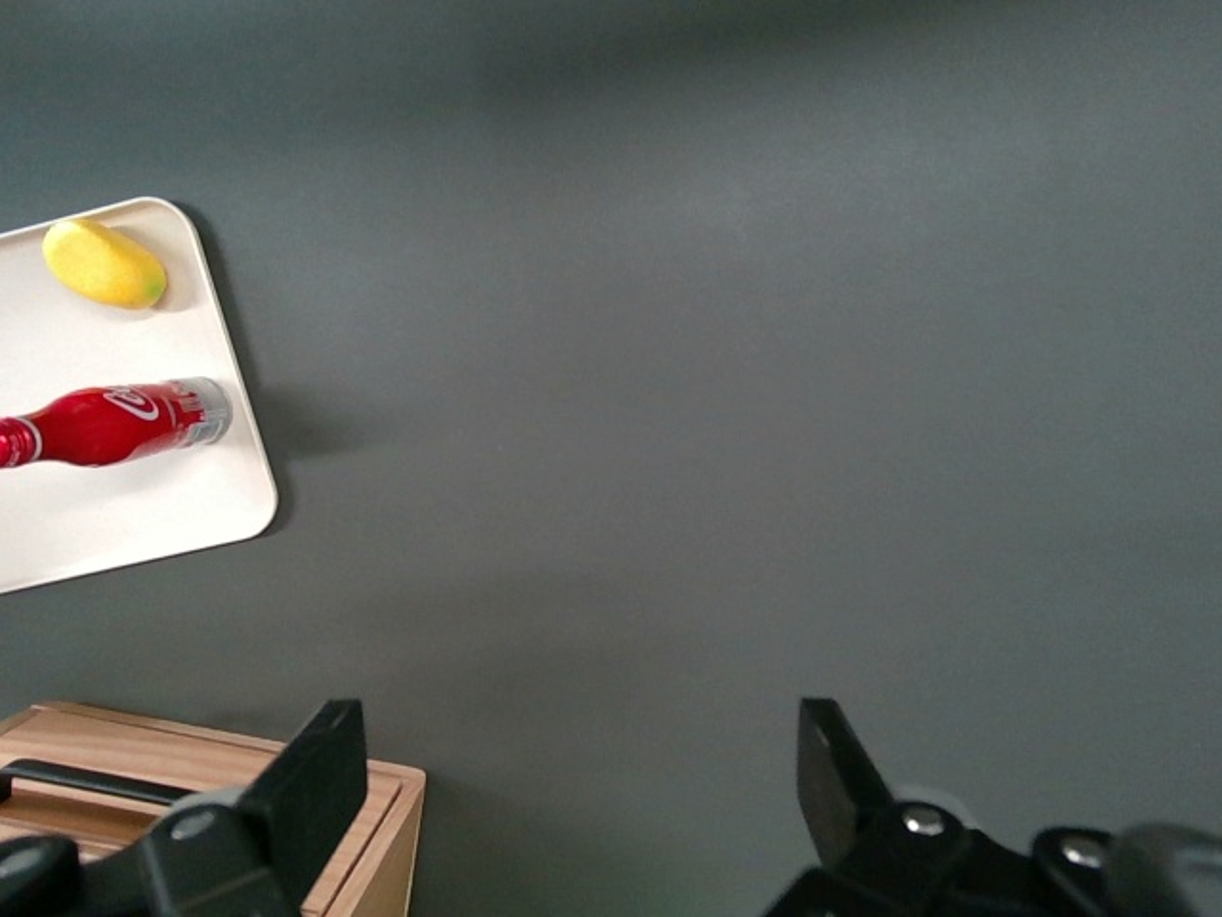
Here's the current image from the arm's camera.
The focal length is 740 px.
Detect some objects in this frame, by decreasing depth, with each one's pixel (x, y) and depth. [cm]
- white tray: [60, 520], 59.2 cm
- yellow mango: [94, 260], 51.6 cm
- wooden box: [369, 874], 49.6 cm
- red bottle: [96, 426], 44.8 cm

